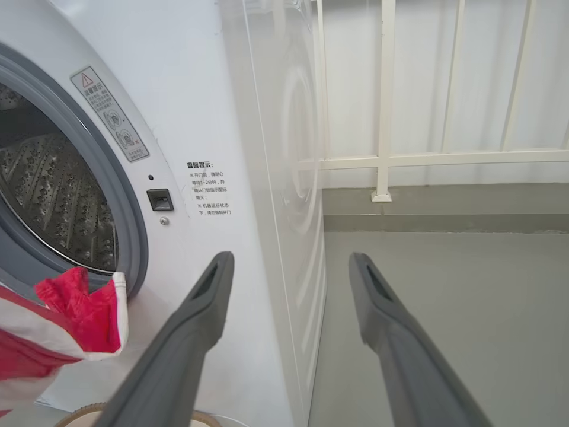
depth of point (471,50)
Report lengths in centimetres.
85.8
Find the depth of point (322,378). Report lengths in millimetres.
552
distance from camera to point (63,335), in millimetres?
248
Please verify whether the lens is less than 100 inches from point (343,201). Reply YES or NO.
YES
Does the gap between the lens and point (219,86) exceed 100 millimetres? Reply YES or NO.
YES
